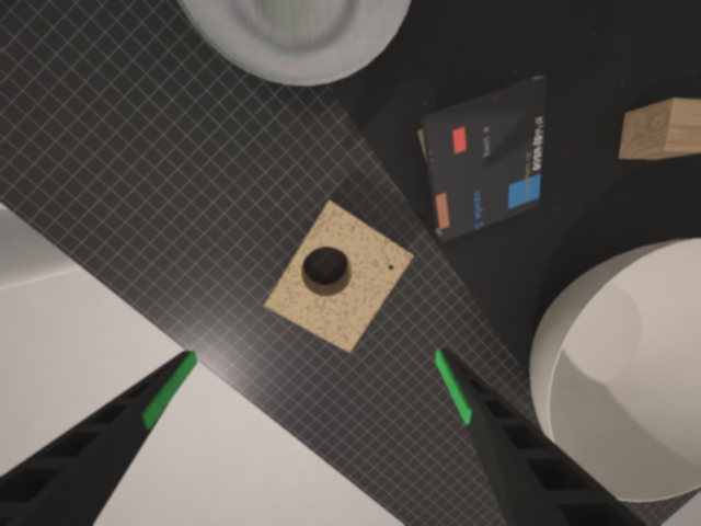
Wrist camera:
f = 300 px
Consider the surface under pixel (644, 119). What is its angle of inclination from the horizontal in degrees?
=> About 90 deg.
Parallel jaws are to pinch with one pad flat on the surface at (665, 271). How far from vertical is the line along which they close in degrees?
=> About 49 deg.
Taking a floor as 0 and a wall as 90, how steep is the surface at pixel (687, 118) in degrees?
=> About 0 deg.
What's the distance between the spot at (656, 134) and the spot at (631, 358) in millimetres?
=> About 226 mm.
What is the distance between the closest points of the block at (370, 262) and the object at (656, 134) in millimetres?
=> About 221 mm.
